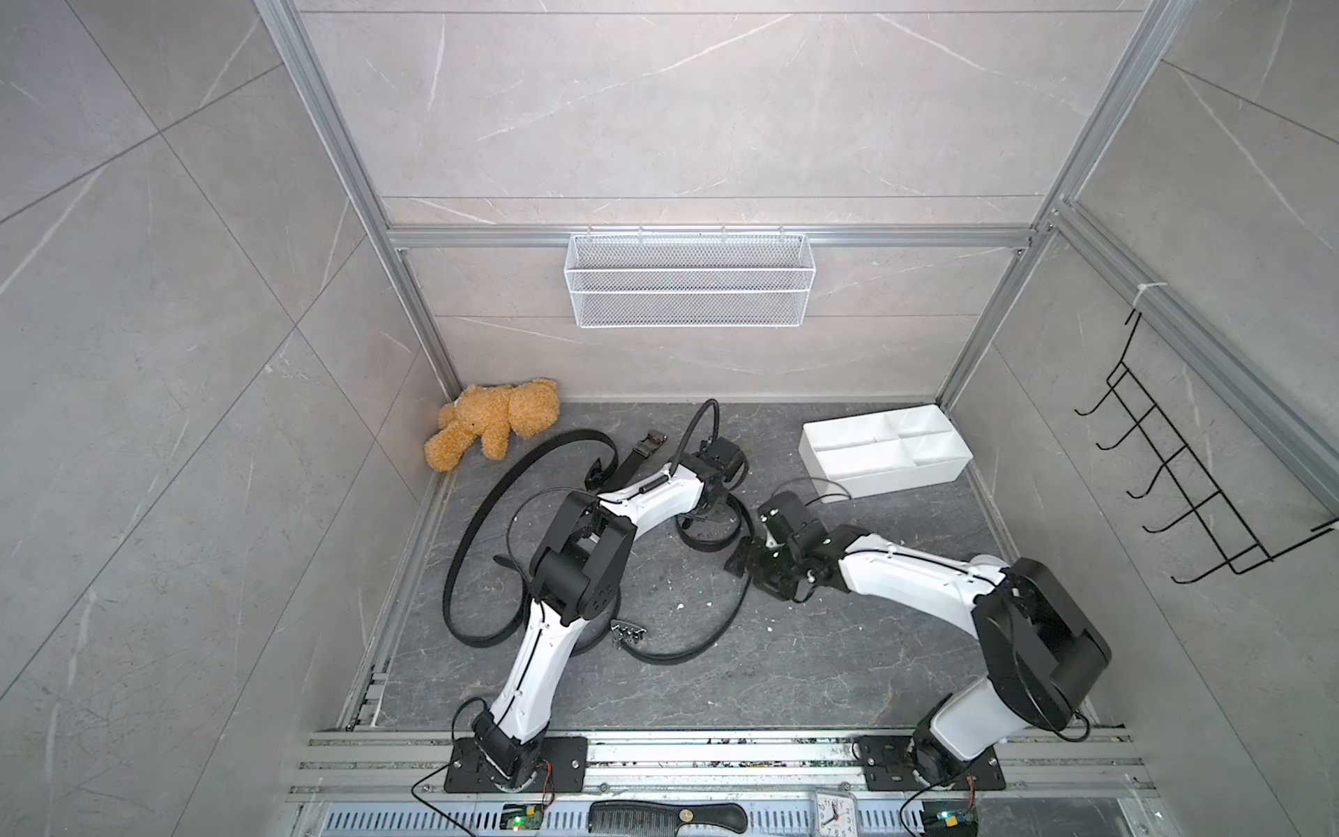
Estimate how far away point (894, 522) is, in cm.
102.3
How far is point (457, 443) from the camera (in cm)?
110.1
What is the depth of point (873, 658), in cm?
85.4
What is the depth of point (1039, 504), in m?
0.978
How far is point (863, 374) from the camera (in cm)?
121.9
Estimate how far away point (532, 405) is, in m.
1.081
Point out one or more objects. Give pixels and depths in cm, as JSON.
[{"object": "black belt with dark buckle", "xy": [608, 476], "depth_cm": 107.3}, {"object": "brown teddy bear", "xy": [525, 409], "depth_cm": 108.1}]
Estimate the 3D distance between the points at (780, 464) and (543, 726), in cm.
68.6
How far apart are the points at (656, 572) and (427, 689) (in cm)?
41.9
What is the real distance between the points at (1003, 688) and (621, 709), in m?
0.549
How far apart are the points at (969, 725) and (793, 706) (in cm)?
28.4
